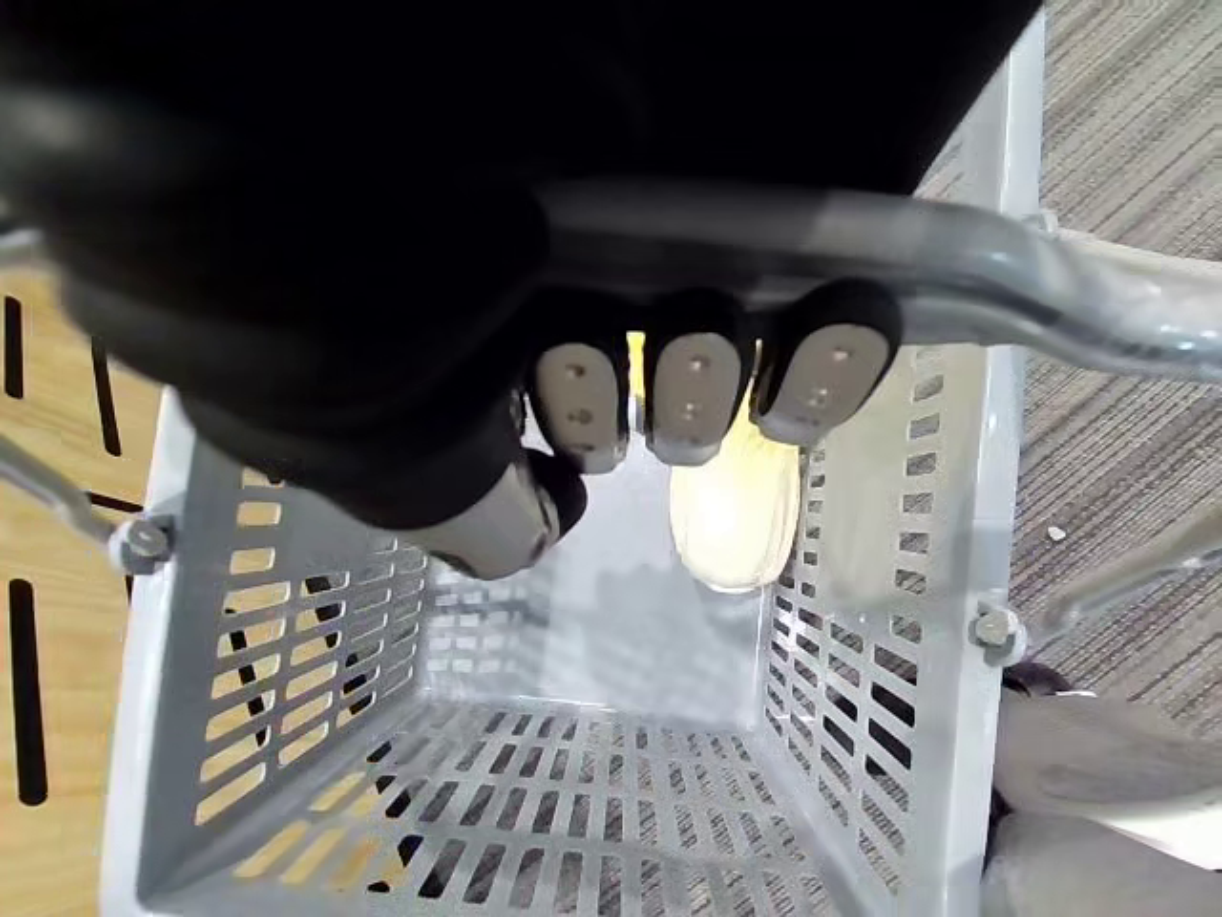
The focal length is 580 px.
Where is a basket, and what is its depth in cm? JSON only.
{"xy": [363, 730], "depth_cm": 28.4}
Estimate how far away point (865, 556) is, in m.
0.220
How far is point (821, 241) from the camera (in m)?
0.064
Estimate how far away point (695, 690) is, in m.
0.347
